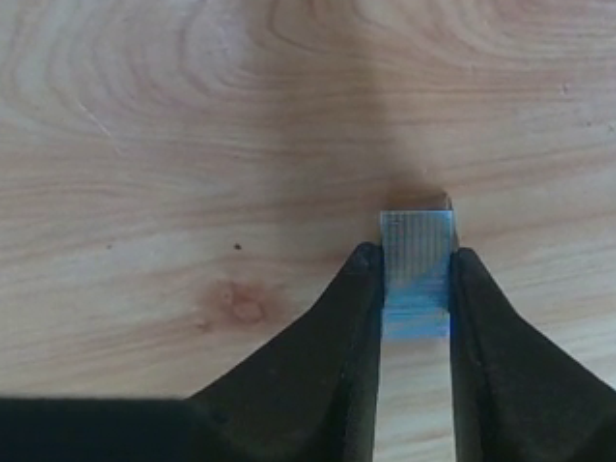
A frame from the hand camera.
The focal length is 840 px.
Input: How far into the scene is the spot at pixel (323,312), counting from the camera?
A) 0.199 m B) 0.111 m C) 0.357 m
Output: B
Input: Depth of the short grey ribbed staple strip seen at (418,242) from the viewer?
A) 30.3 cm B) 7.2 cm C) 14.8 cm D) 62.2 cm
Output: C
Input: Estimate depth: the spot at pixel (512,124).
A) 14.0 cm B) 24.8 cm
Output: A
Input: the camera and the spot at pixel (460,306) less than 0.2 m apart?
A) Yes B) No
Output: A
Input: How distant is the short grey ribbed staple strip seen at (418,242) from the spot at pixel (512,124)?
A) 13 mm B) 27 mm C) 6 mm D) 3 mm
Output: B
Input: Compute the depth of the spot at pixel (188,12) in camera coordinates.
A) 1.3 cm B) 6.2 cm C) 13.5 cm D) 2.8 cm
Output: C
